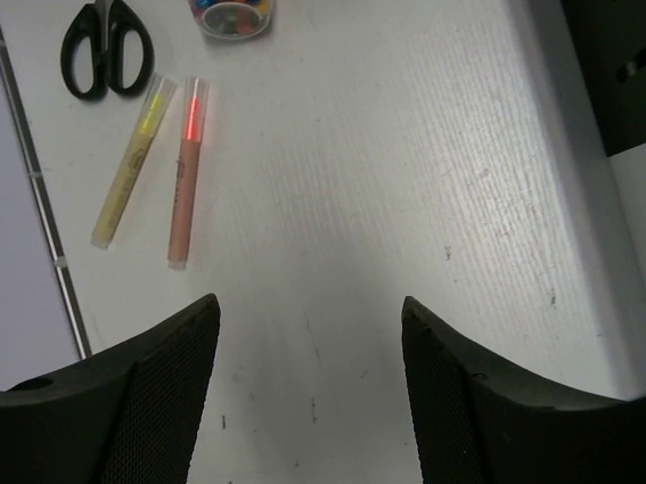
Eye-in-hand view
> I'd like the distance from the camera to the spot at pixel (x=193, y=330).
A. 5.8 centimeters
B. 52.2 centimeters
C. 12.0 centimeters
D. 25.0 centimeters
C. 12.0 centimeters
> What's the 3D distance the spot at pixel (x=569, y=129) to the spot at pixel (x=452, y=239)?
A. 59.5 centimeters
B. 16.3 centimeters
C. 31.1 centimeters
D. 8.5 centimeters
D. 8.5 centimeters
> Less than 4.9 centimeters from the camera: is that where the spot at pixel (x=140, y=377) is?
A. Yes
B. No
B. No
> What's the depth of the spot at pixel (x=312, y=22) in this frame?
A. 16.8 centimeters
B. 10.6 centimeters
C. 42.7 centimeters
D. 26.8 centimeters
D. 26.8 centimeters
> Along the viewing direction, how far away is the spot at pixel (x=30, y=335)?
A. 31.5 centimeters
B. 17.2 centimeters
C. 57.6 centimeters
A. 31.5 centimeters
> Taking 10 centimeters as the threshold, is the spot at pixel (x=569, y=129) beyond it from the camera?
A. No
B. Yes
B. Yes
